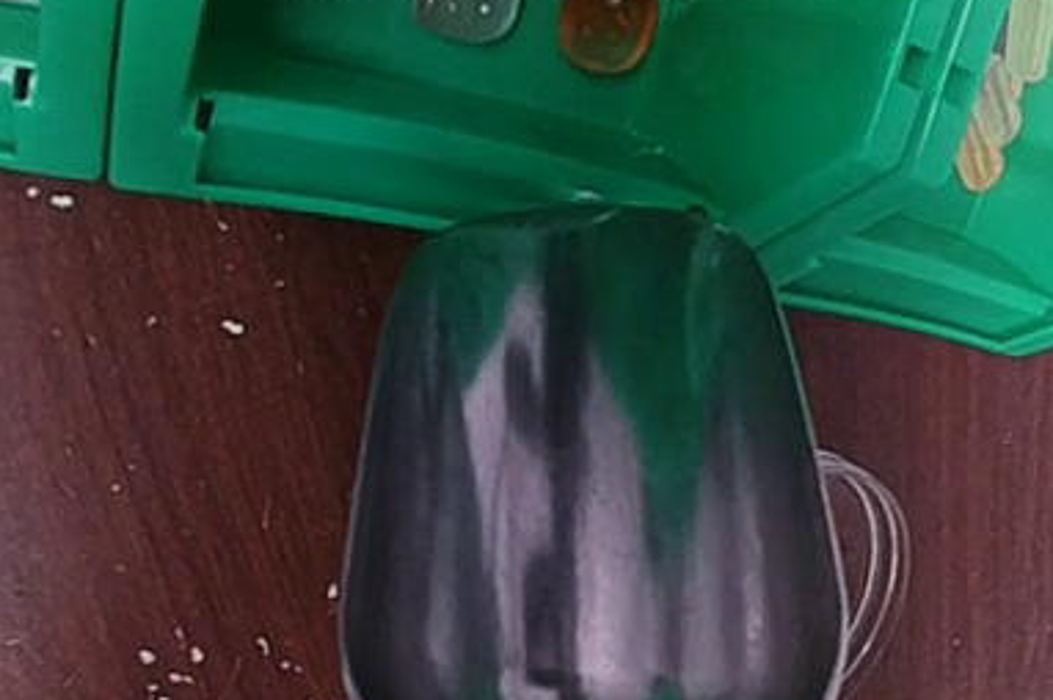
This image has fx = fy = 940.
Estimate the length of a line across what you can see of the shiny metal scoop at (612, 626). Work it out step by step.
Real size ≈ 5.8 cm
Endpoints: (346, 671), (838, 589)
Size in the image = √((838 - 346)² + (671 - 589)²) = 499 px
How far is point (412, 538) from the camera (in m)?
0.102
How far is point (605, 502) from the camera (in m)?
0.099
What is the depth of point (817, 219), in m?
0.163
